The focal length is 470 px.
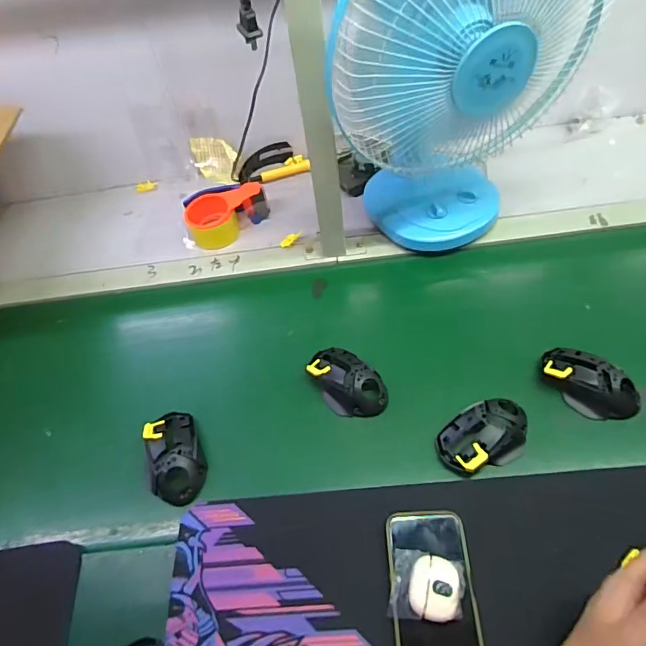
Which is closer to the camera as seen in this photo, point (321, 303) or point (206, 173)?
point (321, 303)

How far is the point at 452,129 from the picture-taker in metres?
0.65

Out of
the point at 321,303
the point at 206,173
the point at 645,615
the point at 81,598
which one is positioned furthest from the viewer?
the point at 206,173

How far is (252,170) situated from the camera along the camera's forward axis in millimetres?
917

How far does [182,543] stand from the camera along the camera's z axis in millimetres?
525

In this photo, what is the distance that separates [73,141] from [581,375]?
0.93 meters

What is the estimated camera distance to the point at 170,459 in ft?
1.84

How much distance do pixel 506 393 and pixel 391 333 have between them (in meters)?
0.23

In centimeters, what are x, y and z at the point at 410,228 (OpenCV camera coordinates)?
(13.8, -14.9, 74.3)

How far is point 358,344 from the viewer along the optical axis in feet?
2.62

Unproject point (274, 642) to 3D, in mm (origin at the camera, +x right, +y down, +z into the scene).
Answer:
(-48, 313, 462)

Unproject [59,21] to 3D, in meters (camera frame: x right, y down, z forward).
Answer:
(-0.400, -0.458, 0.715)

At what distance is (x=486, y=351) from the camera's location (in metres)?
0.83

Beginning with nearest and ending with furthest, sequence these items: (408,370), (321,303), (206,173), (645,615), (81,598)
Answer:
(645,615)
(81,598)
(321,303)
(408,370)
(206,173)

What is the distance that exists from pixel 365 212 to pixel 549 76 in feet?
1.03

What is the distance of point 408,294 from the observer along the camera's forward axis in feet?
2.71

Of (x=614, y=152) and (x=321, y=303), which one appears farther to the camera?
(x=614, y=152)

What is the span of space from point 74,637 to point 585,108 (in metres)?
1.10

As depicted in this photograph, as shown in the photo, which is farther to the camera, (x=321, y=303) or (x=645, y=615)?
(x=321, y=303)

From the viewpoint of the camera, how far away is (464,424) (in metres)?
0.55

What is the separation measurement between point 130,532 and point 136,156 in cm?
68.4

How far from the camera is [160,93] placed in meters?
0.82

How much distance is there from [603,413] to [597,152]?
0.54 meters
